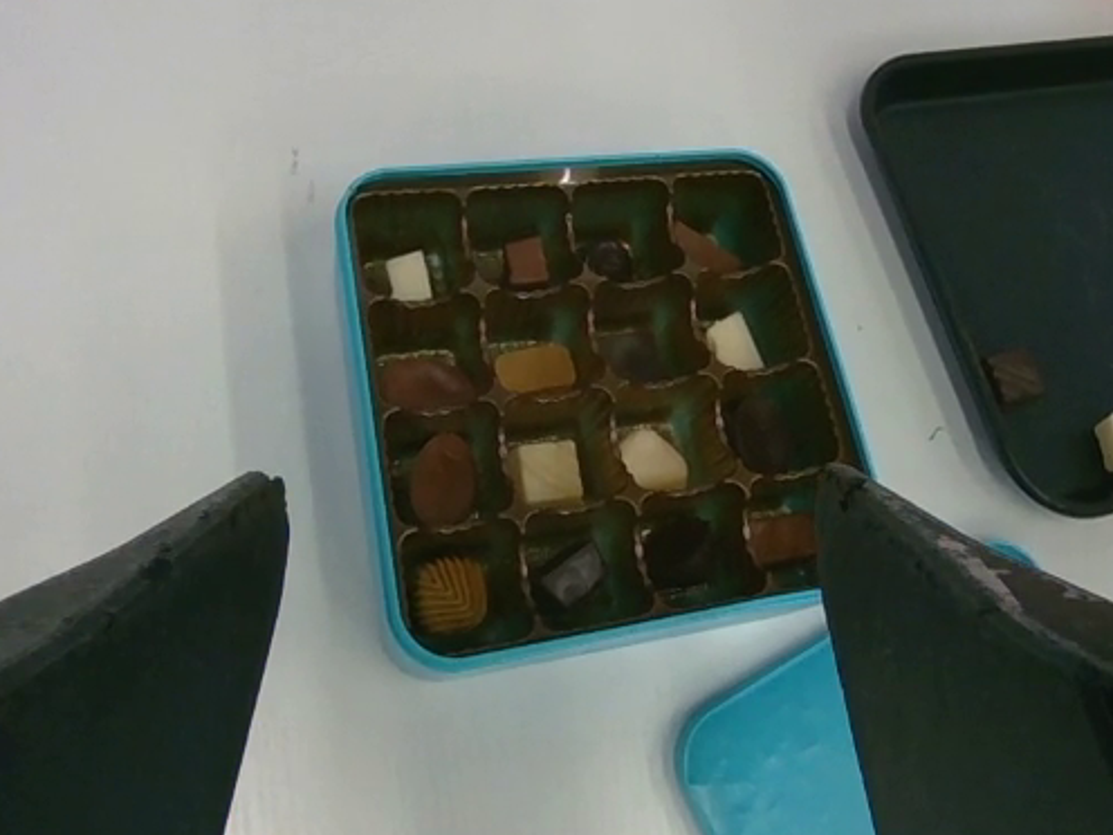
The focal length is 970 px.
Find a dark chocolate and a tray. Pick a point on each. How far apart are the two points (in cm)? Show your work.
Dark chocolate: pixel (443, 483), depth ~ 36.0 cm
Tray: pixel (456, 214), depth ~ 37.5 cm
Difference in the image plane ~ 10.2 cm
Depth difference = 37.5 - 36.0 = 1.5 cm
Distance = sqrt(difference in the image plane**2 + depth difference**2) = sqrt(10.2**2 + 1.5**2) = 10.3 cm
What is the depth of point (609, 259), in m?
0.394
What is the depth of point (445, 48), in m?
0.458
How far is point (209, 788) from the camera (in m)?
0.114
